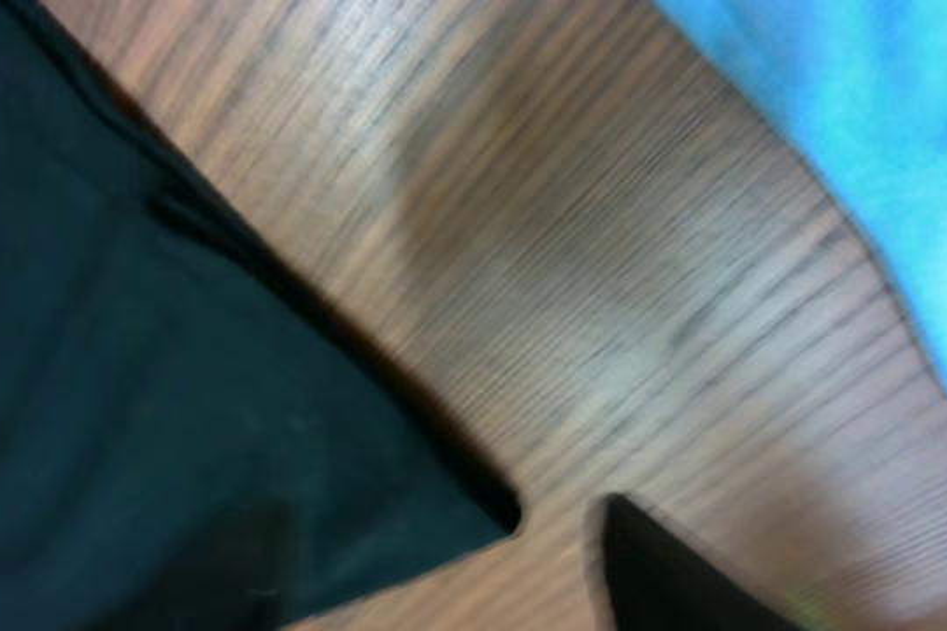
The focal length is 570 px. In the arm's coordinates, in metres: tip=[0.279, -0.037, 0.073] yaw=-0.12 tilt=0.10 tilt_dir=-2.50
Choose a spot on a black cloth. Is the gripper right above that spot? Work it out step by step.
Black cloth: pixel (142, 404)
Spot straight below the gripper: (465, 299)
Gap right in the picture ≈ -0.113 m
Gap up in the picture ≈ -0.047 m
Picture right, in the arm's axes = (cos(yaw), sin(yaw)) = (cos(-0.12), sin(-0.12)) = (0.993, -0.120)
Picture up, in the arm's axes = (-sin(yaw), cos(yaw)) = (0.120, 0.993)
Move = gap right × picture right + gap up × picture up = -0.113 × (0.993, -0.120) + (-0.047) × (0.120, 0.993) = (-0.118, -0.033) m
Target = tip + move = (0.279, -0.037) + (-0.118, -0.033) = (0.161, -0.070) m
Length of the move = √((-0.118)² + (-0.033)²) = 0.123 m
Lined up (within 0.02 m)? 0.123 ≥ 0.02, so no
